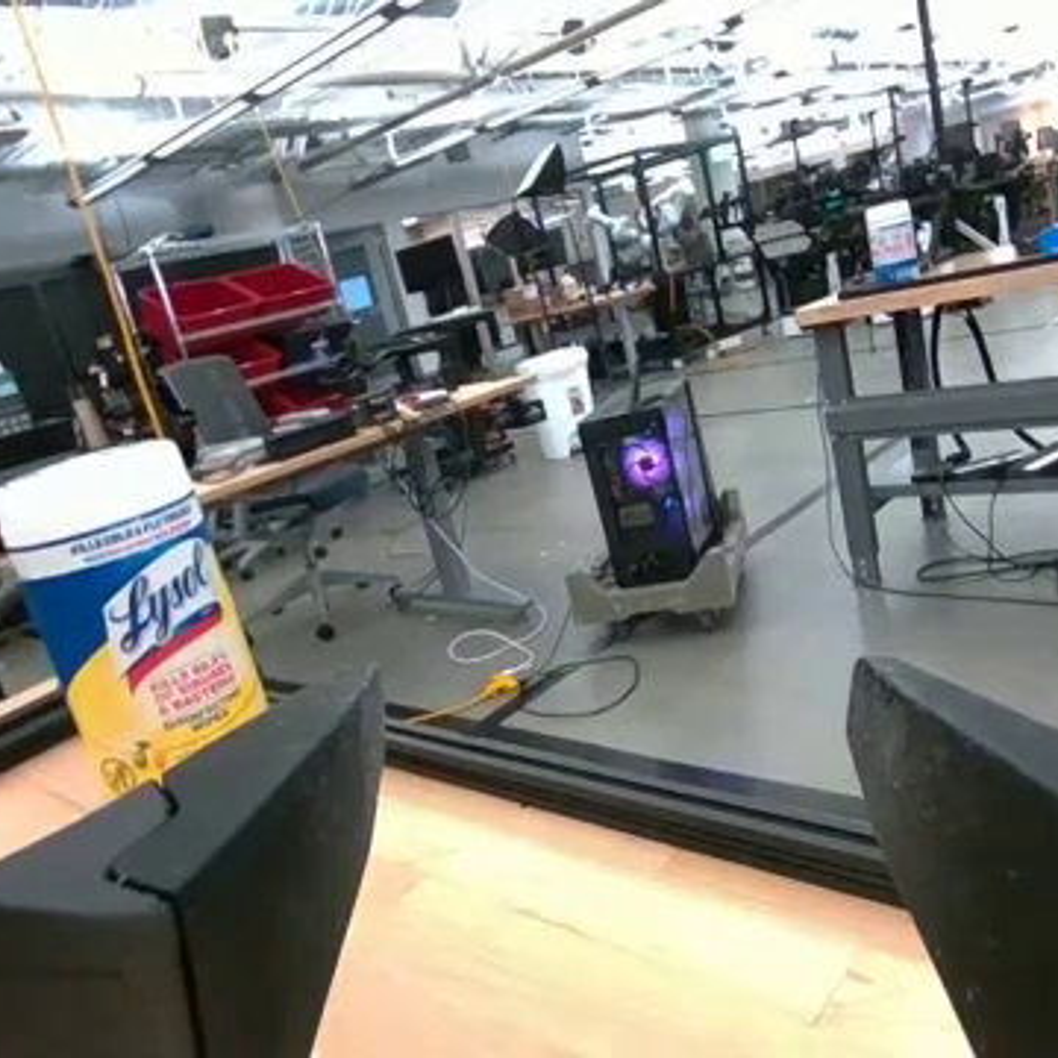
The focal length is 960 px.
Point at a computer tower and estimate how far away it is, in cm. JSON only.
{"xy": [645, 454], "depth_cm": 250.9}
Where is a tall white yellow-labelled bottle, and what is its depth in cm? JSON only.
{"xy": [95, 515], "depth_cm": 50.4}
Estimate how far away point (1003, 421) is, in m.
2.166
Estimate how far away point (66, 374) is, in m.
4.515
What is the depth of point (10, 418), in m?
3.940
